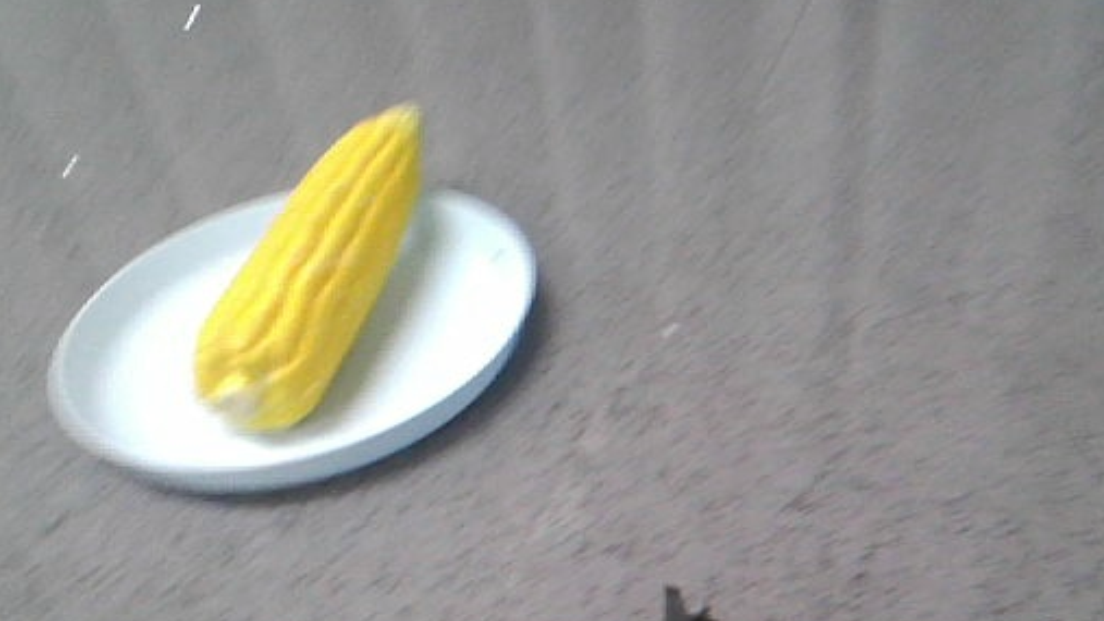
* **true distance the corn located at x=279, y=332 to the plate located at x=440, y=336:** 8 cm
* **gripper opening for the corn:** 5 cm
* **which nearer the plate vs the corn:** the corn
